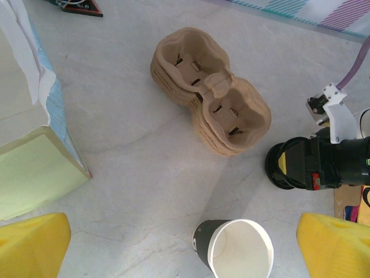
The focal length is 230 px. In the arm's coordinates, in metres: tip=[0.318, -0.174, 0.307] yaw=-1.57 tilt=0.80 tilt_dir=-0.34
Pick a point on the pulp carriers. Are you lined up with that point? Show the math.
Pulp carriers: at (211, 89)
Where the gripper would land if it went straight down: (123, 211)
Offset right in the picture ≈ 0.107 m
Offset up in the picture ≈ 0.175 m
Picture right, in the arm's axes = (cos(yaw), sin(yaw)) = (cos(-1.57), sin(-1.57)) = (0.001, -1.000)
Picture up, in the arm's axes = (-sin(yaw), cos(yaw)) = (1.000, 0.001)
Move = offset right · picture right + offset up · picture up = 0.107 · (0.001, -1.000) + 0.175 · (1.000, 0.001) = (0.175, -0.107) m
Goal = tip + move = (0.318, -0.174) + (0.175, -0.107) = (0.493, -0.281) m
Distance to move = √(0.175² + (-0.107)²) = 0.205 m
Lined up (within 0.02 m)? 0.205 ≥ 0.02, so no
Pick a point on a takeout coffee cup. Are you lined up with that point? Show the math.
Takeout coffee cup: at (240, 252)
Where the gripper would land if it went straight down: (123, 211)
Offset right in the picture ≈ 0.176 m
Offset up in the picture ≈ -0.061 m
Picture right, in the arm's axes = (cos(yaw), sin(yaw)) = (cos(-1.57), sin(-1.57)) = (0.001, -1.000)
Picture up, in the arm's axes = (-sin(yaw), cos(yaw)) = (1.000, 0.001)
Move = offset right · picture right + offset up · picture up = 0.176 · (0.001, -1.000) + (-0.061) · (1.000, 0.001) = (-0.061, -0.176) m
Goal = tip + move = (0.318, -0.174) + (-0.061, -0.176) = (0.257, -0.350) m
Distance to move = √((-0.061)² + (-0.176)²) = 0.186 m
Lined up (within 0.02 m)? 0.186 ≥ 0.02, so no
